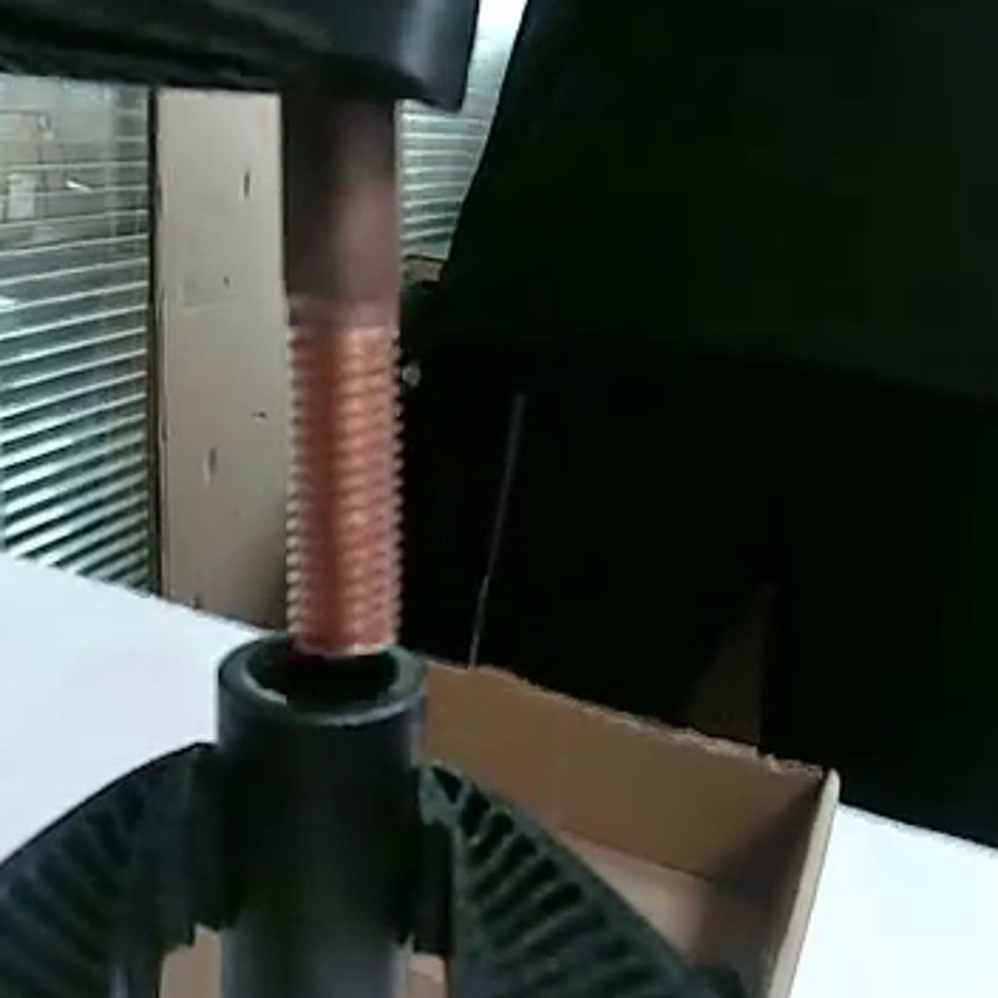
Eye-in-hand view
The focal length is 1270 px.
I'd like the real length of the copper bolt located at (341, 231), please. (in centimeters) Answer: About 5.0 centimeters.
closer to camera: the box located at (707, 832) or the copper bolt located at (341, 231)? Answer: The copper bolt.
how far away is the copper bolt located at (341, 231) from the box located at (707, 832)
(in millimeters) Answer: About 348 millimeters.
